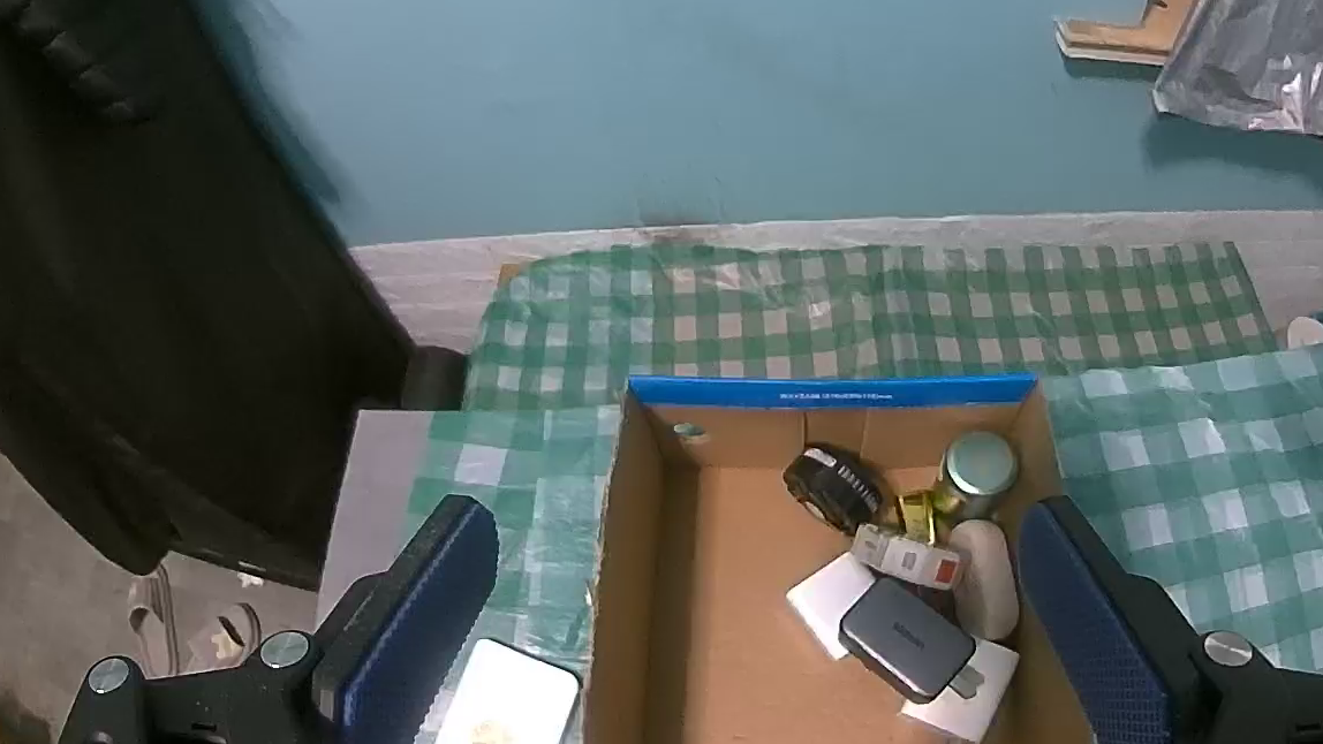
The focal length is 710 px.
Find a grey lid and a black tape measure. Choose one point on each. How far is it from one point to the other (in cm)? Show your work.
Grey lid: at (981, 468), depth ≈ 37.7 cm
Black tape measure: at (834, 481), depth ≈ 38.6 cm
Offset in the image plane ≈ 8.3 cm
Depth offset = 38.6 − 37.7 = 0.9 cm
Straight-line distance = √(offset in the image plane² + depth offset²) = √(8.3² + 0.9²) = 8.3 cm
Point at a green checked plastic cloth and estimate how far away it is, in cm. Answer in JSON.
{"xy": [1278, 508], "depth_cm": 39.5}
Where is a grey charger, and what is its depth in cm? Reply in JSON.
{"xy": [904, 640], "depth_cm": 32.0}
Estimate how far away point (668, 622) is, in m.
0.394
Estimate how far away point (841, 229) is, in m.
0.963
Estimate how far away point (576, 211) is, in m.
0.944
